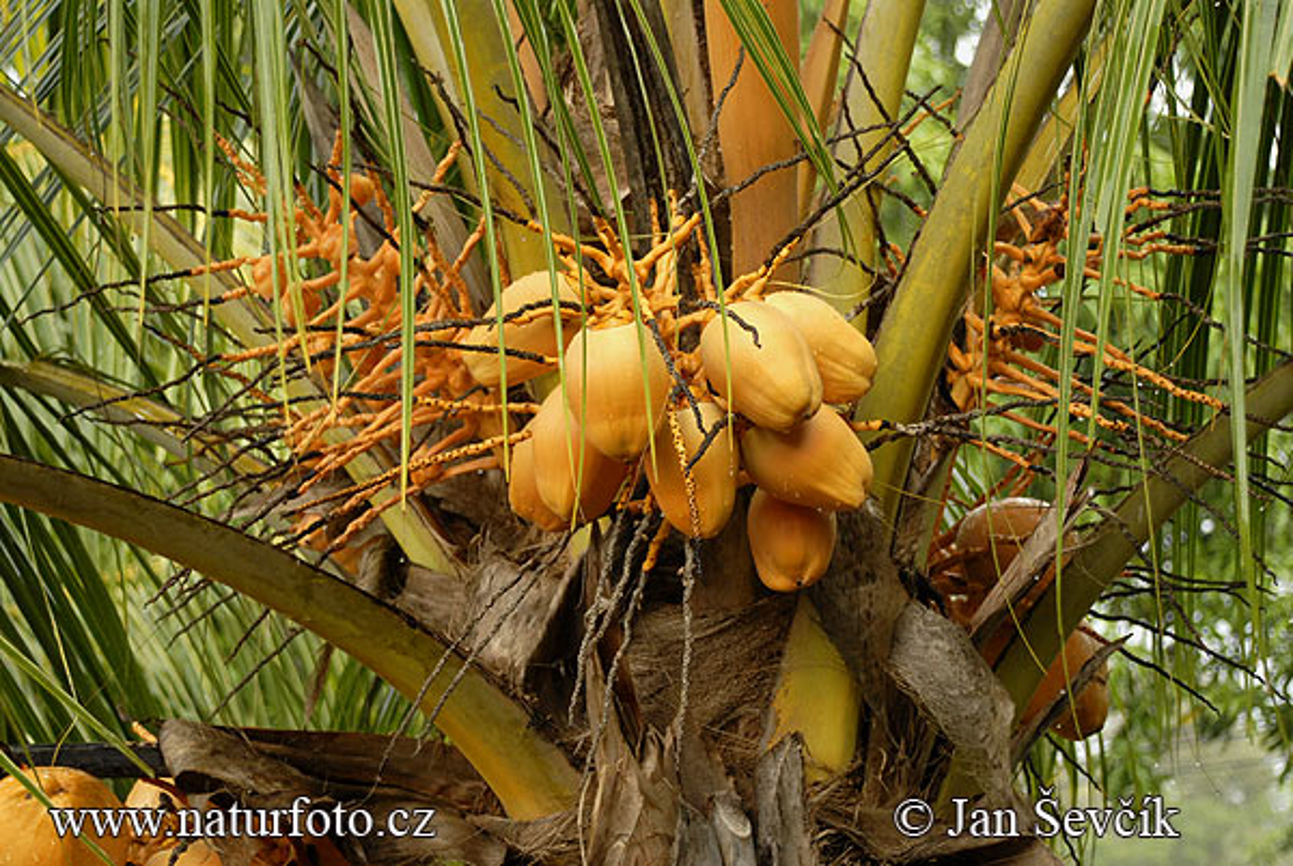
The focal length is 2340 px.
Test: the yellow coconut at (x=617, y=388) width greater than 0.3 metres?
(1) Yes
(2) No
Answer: (2) No
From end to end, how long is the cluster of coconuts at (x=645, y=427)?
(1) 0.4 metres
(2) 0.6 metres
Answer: (2) 0.6 metres
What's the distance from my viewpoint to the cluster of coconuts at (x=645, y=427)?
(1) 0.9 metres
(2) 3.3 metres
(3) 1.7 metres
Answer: (2) 3.3 metres
